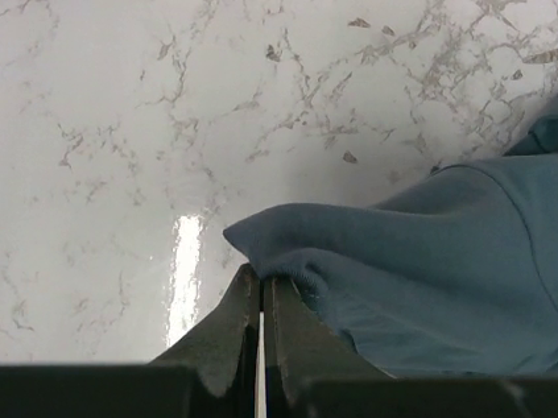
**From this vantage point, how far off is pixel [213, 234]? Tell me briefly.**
From where the picture was taken, pixel [213, 234] is about 33.8 cm away.

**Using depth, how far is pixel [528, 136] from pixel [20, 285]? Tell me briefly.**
Pixel [20, 285] lies at a distance from pixel [528, 136] of about 34.7 cm.

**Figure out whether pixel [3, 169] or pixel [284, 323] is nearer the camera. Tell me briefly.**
Of pixel [284, 323] and pixel [3, 169], the shallower in depth is pixel [284, 323].

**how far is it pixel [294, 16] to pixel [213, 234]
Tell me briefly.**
The straight-line distance between pixel [294, 16] and pixel [213, 234] is 15.6 cm.

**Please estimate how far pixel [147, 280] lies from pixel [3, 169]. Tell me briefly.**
The actual distance between pixel [147, 280] and pixel [3, 169] is close to 12.1 cm.

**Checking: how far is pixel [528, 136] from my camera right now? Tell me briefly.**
The distance between the lens and pixel [528, 136] is 34.0 cm.

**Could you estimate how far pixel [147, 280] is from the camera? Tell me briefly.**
Pixel [147, 280] is at a depth of 33.5 cm.

